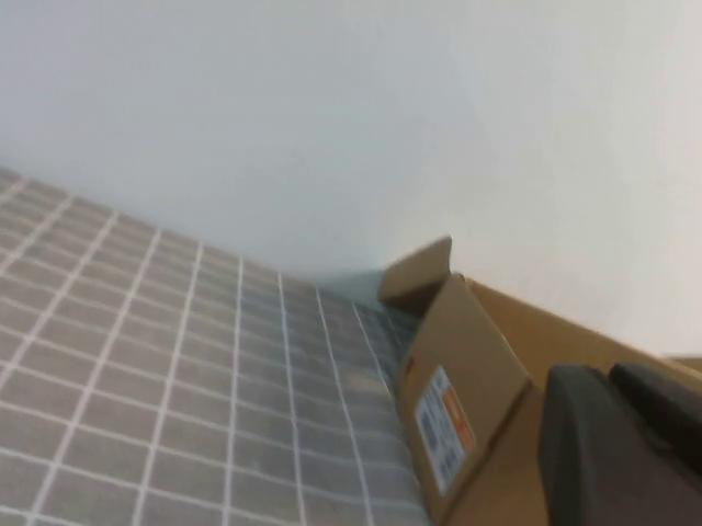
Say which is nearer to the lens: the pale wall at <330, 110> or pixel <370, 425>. Pixel <370, 425>.
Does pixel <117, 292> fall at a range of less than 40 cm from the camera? Nope.
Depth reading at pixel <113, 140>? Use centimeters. Roughly 70.9 cm.
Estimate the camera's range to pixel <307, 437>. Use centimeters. Roughly 48.2 cm.
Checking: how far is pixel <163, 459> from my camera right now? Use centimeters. Roughly 39.6 cm.
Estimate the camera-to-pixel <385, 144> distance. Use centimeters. Roughly 73.5 cm.
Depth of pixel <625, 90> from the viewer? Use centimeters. Roughly 72.8 cm.
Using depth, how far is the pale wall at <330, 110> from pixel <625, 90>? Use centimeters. Roughly 32.1 cm.
